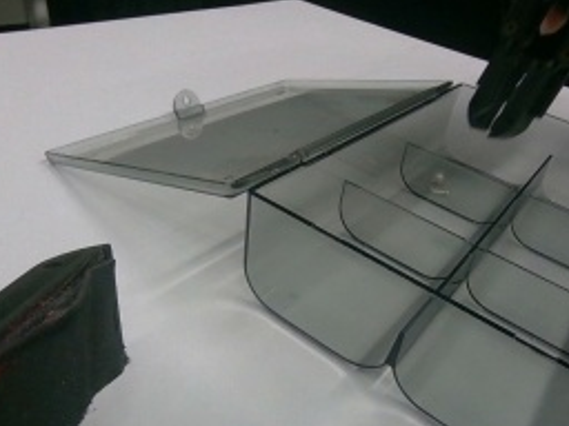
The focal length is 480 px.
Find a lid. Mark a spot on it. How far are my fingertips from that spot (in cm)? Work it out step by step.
Where the fingertips would meet: pixel (346, 278), depth ≈ 11.2 cm
Lid: pixel (227, 143), depth ≈ 26.7 cm
Forward = object depth - fingertip depth = 26.7 - 11.2 = 15.5 cm
Right of the fingertips ≈ -5.1 cm
Down from the fingertips ≈ -6.6 cm
Total distance = √(forward² + right² + down²) = √(15.5² + (-5.1)² + (-6.6)²) = 17.6 cm
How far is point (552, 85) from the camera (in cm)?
22.1
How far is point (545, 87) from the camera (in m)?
0.221
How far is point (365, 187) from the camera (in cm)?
22.9
